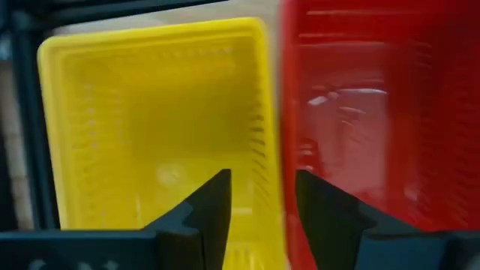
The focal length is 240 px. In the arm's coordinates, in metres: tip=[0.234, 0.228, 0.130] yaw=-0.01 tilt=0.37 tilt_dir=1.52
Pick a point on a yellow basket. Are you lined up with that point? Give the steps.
Yellow basket: at (151, 127)
Going straight down, the gripper lands at: (251, 160)
Offset right in the picture ≈ -0.094 m
Offset up in the picture ≈ 0.031 m
Picture right, in the arm's axes = (cos(yaw), sin(yaw)) = (cos(-0.01), sin(-0.01)) = (1.000, -0.010)
Picture up, in the arm's axes = (-sin(yaw), cos(yaw)) = (0.010, 1.000)
Move = offset right * picture right + offset up * picture up = -0.094 * (1.000, -0.010) + 0.031 * (0.010, 1.000) = (-0.094, 0.032) m
Goal = tip + move = (0.234, 0.228) + (-0.094, 0.032) = (0.140, 0.260) m
Length of the move = sqrt((-0.094)^2 + 0.032^2) = 0.099 m
Lined up (within 0.02 m)? 0.099 >= 0.02, so no
